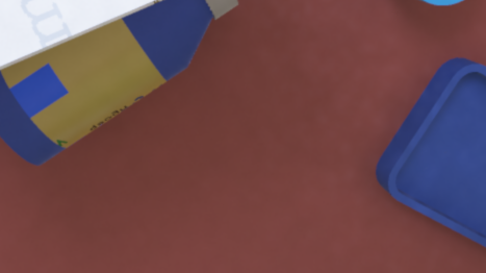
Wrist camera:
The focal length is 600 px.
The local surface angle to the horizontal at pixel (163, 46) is 14°.
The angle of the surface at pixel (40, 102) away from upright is 83°.
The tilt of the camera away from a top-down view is 25°.
